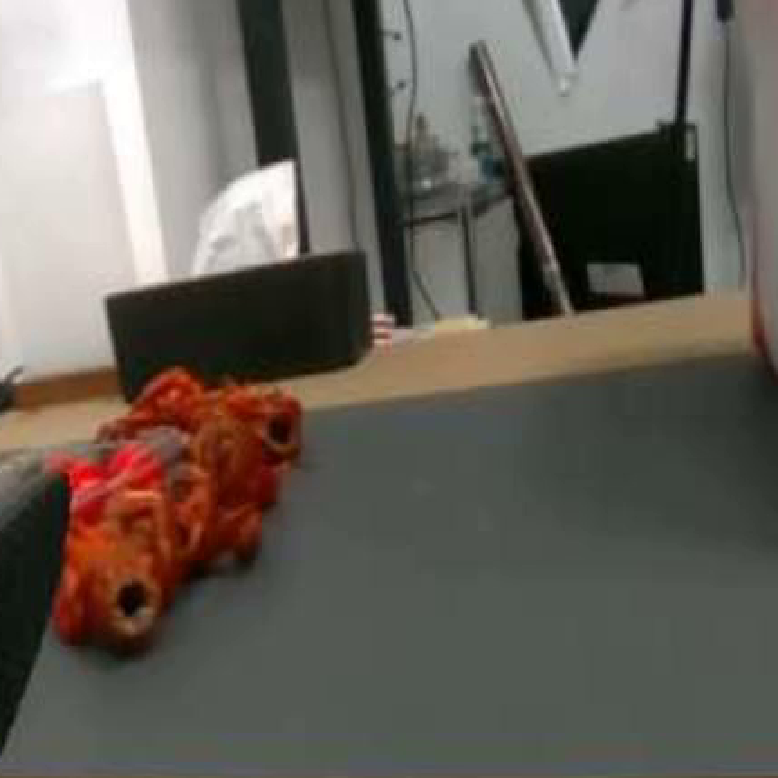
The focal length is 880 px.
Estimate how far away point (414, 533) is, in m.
0.378
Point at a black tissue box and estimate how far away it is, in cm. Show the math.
Position in the image: (291, 316)
Edges: (115, 346), (368, 304)
Size in pixels = √((368 - 115)² + (346 - 304)²) = 256 px
Physical size ≈ 23.9 cm
Depth = focal length × physical size / size in pixels = 880 × 23.9 / 256 = 82.2 cm
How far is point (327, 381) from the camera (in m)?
0.746
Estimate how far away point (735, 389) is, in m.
0.473
